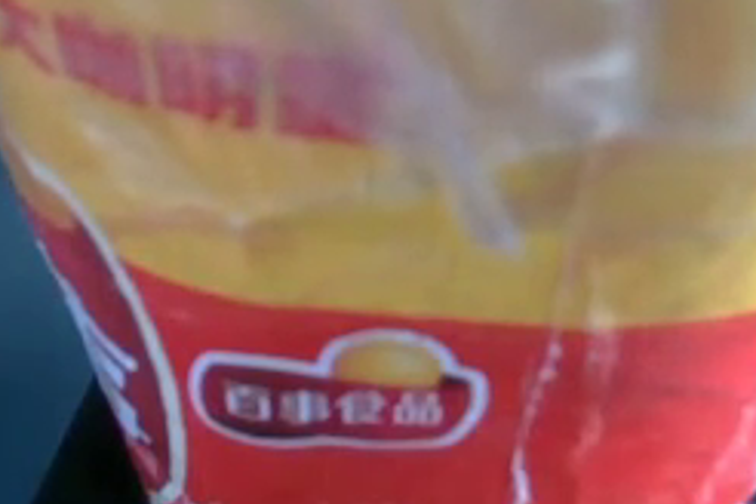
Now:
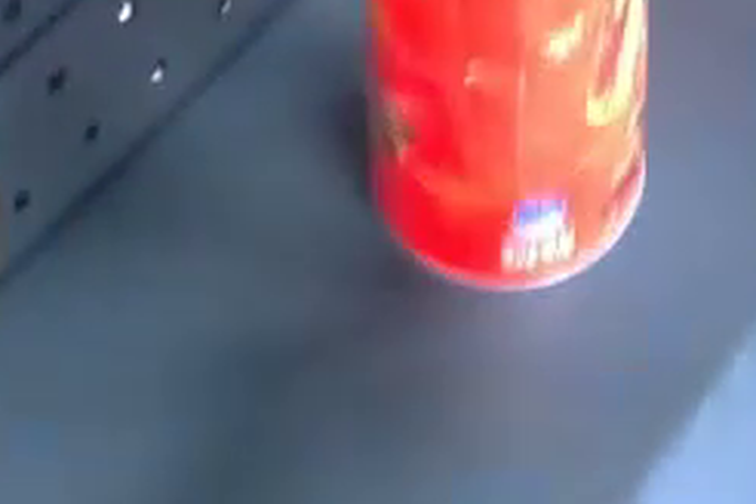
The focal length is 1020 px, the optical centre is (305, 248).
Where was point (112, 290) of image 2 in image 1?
out of view
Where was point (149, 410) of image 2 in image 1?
out of view
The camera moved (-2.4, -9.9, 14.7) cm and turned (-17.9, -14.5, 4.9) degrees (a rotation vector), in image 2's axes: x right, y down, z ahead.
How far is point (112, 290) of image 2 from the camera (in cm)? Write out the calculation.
Match in image 1: out of view, so can't triangulate
Estimated depth ≈ 25.3 cm
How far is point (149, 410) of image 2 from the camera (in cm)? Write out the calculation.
Match in image 1: out of view, so can't triangulate
Estimated depth ≈ 23.8 cm
